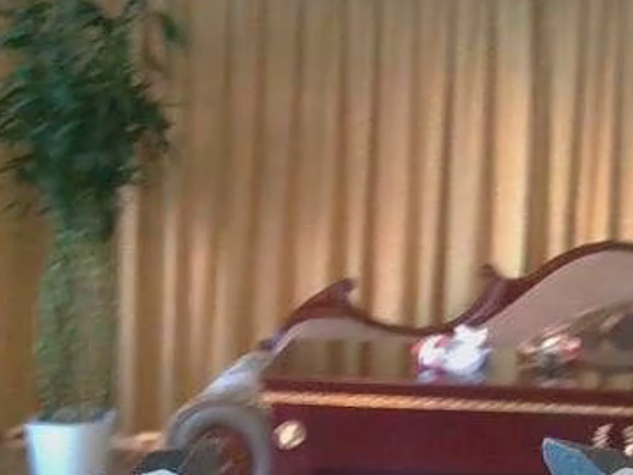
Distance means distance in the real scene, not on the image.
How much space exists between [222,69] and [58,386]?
1610 millimetres

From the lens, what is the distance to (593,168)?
127.81 inches

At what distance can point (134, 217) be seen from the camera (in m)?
3.339

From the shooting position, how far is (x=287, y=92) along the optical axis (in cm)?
331.3

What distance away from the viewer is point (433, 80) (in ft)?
10.727

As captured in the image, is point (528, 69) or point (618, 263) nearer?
point (618, 263)

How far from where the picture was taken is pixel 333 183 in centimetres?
328.9

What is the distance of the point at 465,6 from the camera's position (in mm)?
3270

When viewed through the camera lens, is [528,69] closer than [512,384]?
No

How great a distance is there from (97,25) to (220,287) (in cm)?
125.2

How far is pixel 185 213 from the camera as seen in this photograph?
333.1cm

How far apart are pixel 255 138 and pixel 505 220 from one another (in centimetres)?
123.0

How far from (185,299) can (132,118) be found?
102.1cm

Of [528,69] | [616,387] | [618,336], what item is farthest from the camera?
[528,69]

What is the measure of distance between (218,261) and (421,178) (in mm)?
1031

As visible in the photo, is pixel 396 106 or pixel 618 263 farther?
pixel 396 106

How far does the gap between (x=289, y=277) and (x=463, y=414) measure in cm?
221.7

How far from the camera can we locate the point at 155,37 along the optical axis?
10.986 ft

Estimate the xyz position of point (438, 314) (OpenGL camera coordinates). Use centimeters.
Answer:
(57.7, -36.2, -322.8)

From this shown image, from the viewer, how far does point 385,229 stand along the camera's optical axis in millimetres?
3267

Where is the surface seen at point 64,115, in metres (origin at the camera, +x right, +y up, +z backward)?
(-0.879, 0.423, -2.496)

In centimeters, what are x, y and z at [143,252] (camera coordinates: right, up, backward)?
(-82.0, -7.5, -333.7)

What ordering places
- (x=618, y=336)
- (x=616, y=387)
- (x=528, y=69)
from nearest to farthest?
(x=616, y=387) < (x=618, y=336) < (x=528, y=69)
